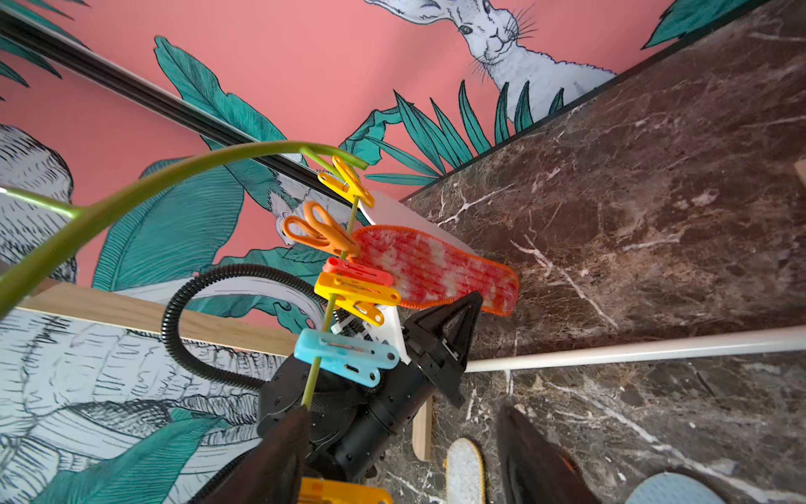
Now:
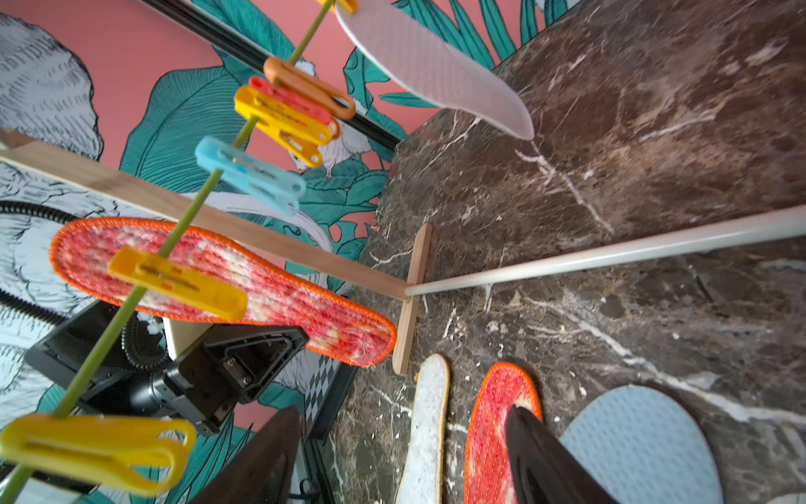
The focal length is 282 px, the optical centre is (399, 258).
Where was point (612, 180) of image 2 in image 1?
[607, 281]
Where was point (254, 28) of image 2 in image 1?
[245, 121]
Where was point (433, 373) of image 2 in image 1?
[464, 459]
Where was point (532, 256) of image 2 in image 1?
[547, 342]
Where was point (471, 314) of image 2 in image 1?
[493, 396]
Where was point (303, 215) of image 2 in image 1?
[293, 289]
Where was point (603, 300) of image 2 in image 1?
[622, 389]
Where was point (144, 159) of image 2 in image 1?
[126, 251]
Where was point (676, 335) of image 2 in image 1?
[693, 424]
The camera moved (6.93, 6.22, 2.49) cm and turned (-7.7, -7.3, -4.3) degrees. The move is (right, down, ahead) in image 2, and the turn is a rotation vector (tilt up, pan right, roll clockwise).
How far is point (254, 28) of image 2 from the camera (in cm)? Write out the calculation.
Match in image 1: (245, 121)
Lens distortion: small, but non-square pixels can throw off triangulation
Depth ≈ 59.8 cm
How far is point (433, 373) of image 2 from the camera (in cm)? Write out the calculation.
Match in image 1: (464, 459)
Lens distortion: small, but non-square pixels can throw off triangulation
Depth ≈ 33.8 cm
